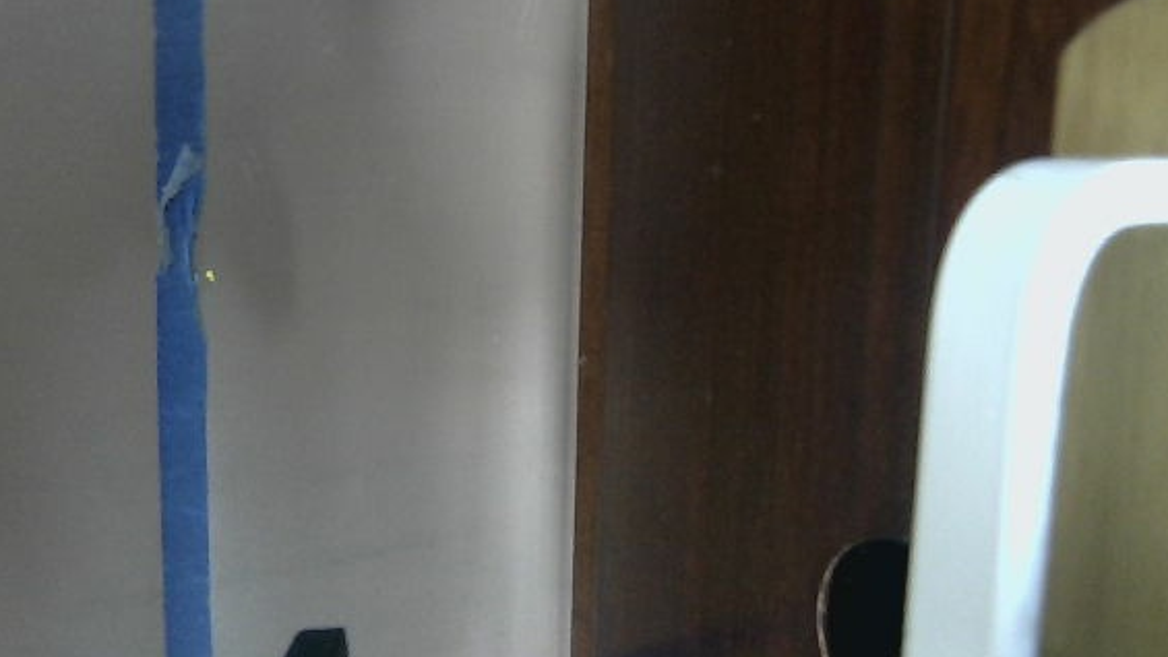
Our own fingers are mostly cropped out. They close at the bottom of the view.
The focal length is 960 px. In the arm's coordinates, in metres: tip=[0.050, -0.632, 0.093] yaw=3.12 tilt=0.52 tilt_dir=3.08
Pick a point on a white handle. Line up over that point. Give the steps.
White handle: pixel (1001, 484)
Where the gripper would land: (418, 485)
Offset right in the picture: about 0.007 m
Offset up in the picture: about 0.044 m
Picture right, in the arm's axes = (cos(yaw), sin(yaw)) = (cos(3.12), sin(3.12)) = (-1.000, 0.022)
Picture up, in the arm's axes = (-sin(yaw), cos(yaw)) = (-0.022, -1.000)
Move = offset right * picture right + offset up * picture up = 0.007 * (-1.000, 0.022) + 0.044 * (-0.022, -1.000) = (-0.008, -0.044) m
Target = tip + move = (0.050, -0.632) + (-0.008, -0.044) = (0.042, -0.676) m
Distance to move = sqrt((-0.008)^2 + (-0.044)^2) = 0.045 m
Lined up before the move (within 0.02 m)? 0.045 >= 0.02, so no
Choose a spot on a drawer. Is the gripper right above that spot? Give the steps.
Drawer: pixel (784, 215)
Where the gripper would land: (418, 485)
Offset right in the picture: about 0.046 m
Offset up in the picture: about 0.070 m
Picture right, in the arm's axes = (cos(yaw), sin(yaw)) = (cos(3.12), sin(3.12)) = (-1.000, 0.022)
Picture up, in the arm's axes = (-sin(yaw), cos(yaw)) = (-0.022, -1.000)
Move = offset right * picture right + offset up * picture up = 0.046 * (-1.000, 0.022) + 0.070 * (-0.022, -1.000) = (-0.048, -0.069) m
Target = tip + move = (0.050, -0.632) + (-0.048, -0.069) = (0.002, -0.701) m
Distance to move = sqrt((-0.048)^2 + (-0.069)^2) = 0.084 m
Lined up (within 0.02 m)? 0.084 >= 0.02, so no
